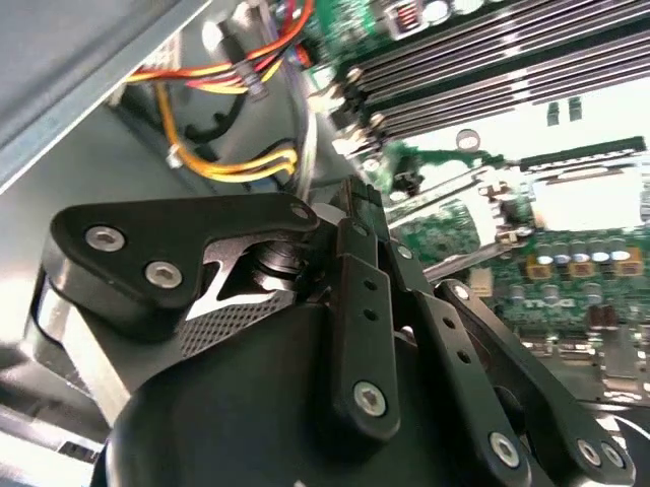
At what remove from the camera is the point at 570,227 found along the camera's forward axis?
0.568 feet

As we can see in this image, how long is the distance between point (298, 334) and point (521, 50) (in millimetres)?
113

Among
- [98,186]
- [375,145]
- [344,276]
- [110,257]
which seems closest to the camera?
[110,257]

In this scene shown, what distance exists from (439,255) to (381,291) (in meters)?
0.141

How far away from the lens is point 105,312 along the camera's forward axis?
0.071 m

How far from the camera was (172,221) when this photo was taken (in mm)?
88

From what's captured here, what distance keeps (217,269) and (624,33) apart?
0.132m

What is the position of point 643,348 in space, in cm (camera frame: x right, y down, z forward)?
(17.8, 6.0, 22.2)

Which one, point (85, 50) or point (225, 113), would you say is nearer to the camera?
point (85, 50)

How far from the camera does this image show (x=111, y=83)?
0.088 metres

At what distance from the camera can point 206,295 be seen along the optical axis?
9.8cm

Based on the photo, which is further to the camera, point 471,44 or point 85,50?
point 471,44

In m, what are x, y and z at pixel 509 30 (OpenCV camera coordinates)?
(0.057, -0.064, 0.122)

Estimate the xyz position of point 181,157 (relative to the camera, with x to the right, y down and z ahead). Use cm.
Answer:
(-5.4, -3.1, 15.1)

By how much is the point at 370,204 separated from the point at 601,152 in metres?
0.088

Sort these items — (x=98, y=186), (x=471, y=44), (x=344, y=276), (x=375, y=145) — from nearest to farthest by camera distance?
(x=344, y=276), (x=471, y=44), (x=375, y=145), (x=98, y=186)

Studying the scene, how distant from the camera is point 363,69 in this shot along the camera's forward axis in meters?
0.147

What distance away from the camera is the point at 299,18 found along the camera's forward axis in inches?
4.87

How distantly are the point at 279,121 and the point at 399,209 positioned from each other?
0.074 meters

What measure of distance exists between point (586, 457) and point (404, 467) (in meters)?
0.043

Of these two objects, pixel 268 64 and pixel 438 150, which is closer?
pixel 268 64

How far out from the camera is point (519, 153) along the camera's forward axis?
0.162m

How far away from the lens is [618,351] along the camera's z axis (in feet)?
0.705
